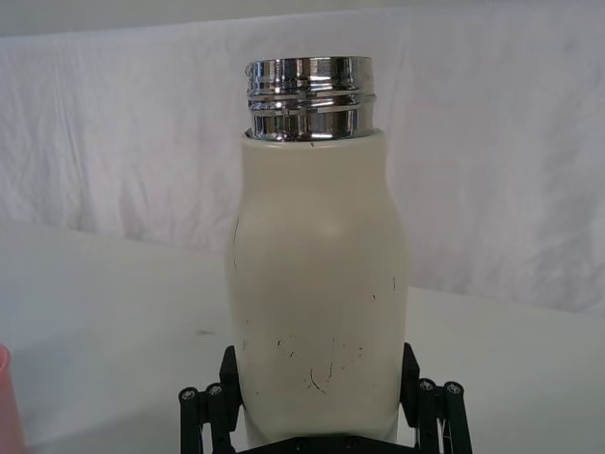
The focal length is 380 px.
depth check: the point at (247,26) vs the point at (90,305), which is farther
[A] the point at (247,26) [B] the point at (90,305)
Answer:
[A] the point at (247,26)
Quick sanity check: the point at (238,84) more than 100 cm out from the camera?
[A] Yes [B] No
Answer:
[B] No
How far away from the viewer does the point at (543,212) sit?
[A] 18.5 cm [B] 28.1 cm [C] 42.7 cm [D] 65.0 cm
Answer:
[C] 42.7 cm
